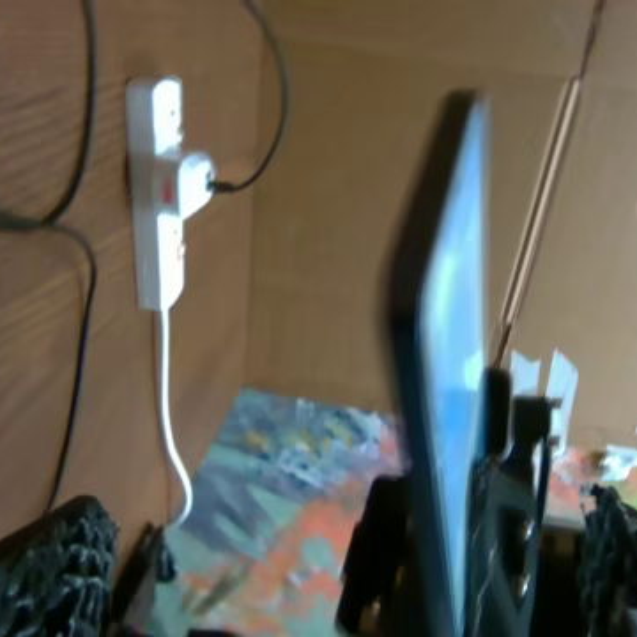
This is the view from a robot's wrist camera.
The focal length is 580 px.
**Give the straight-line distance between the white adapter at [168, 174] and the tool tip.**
About 17.0 inches

